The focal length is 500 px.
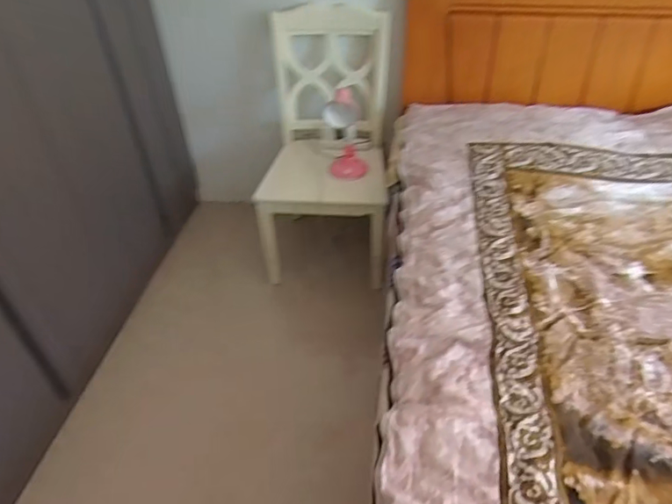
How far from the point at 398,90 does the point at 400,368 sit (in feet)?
4.179

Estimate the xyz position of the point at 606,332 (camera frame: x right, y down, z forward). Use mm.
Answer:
(601, 179, 1103)

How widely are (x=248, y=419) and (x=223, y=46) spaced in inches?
60.08

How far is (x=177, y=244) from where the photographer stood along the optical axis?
2149 millimetres

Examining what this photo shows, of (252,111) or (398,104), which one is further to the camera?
(252,111)

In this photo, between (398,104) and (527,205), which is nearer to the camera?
(527,205)

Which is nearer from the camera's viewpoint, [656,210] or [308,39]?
[656,210]

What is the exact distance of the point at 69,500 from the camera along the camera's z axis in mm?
1443

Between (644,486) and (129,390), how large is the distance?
1.498 metres

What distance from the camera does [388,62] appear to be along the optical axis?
1927 millimetres

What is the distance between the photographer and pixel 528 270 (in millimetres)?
1237

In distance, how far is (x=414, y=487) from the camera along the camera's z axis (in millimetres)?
847

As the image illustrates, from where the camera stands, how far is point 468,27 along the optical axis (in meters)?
1.754

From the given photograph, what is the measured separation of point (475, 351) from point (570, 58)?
126.9cm

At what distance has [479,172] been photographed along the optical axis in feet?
5.026

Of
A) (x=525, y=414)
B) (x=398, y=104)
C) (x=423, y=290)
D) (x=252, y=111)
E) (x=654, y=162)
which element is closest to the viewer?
(x=525, y=414)

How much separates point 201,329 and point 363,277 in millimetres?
672

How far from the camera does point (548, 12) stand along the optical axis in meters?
1.667

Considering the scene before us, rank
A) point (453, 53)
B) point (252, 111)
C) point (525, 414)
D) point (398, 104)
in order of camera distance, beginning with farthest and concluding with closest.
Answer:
1. point (252, 111)
2. point (398, 104)
3. point (453, 53)
4. point (525, 414)

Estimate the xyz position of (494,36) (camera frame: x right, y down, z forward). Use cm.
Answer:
(56.2, -76.2, 176.0)

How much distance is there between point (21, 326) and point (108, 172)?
23.36 inches

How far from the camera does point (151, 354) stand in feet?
5.982

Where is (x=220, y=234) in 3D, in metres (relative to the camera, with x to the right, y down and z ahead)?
(-0.519, -0.081, 2.252)
